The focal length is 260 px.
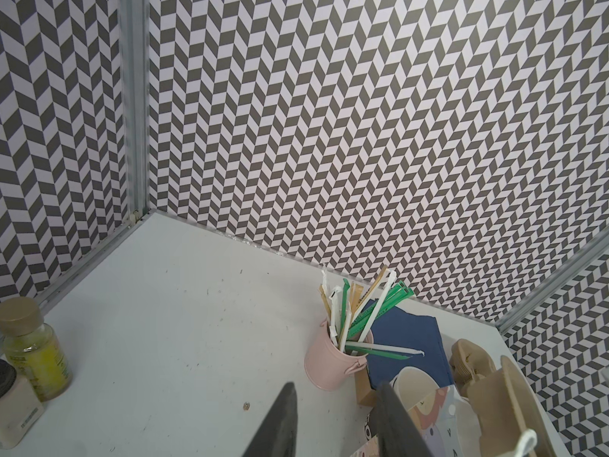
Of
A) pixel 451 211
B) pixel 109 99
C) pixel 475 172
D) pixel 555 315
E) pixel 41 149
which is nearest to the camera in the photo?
pixel 41 149

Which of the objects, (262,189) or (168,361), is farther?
(262,189)

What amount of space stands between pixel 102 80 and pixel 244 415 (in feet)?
1.962

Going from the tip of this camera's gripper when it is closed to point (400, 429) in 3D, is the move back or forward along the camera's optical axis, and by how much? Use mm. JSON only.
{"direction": "back", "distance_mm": 28}

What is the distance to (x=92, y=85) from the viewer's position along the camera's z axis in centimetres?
47.5

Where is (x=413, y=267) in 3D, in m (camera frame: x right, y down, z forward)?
(0.333, 0.112, 0.741)

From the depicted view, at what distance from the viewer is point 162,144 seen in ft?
1.997

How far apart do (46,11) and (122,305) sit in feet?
1.304

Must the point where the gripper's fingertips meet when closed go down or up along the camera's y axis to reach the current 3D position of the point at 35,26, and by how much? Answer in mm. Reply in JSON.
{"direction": "up", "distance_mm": 292}

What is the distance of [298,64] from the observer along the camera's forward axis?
518mm

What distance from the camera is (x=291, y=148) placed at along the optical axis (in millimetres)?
596

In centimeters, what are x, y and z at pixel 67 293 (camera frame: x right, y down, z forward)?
(-39.2, 10.3, 45.7)

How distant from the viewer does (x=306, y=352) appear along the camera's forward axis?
1.619 ft

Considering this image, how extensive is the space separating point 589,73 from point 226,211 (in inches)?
32.77

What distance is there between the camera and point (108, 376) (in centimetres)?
38.4

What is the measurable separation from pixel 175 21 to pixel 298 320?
58.3 cm

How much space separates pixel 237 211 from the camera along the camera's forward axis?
680mm

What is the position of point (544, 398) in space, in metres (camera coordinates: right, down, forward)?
(0.705, 0.467, 0.663)

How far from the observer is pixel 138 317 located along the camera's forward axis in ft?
1.518

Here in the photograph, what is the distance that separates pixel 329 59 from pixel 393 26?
0.126 meters

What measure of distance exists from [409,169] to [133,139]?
2.013ft

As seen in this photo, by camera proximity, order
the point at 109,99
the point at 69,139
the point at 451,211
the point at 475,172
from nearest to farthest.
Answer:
the point at 69,139
the point at 109,99
the point at 475,172
the point at 451,211

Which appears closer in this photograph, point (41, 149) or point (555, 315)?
point (41, 149)

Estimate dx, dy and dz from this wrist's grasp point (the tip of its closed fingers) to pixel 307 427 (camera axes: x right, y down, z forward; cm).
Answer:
(-0.3, 25.4, 31.6)

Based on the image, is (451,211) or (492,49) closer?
(492,49)

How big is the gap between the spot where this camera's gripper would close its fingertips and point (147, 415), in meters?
0.398

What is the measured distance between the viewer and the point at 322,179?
627 millimetres
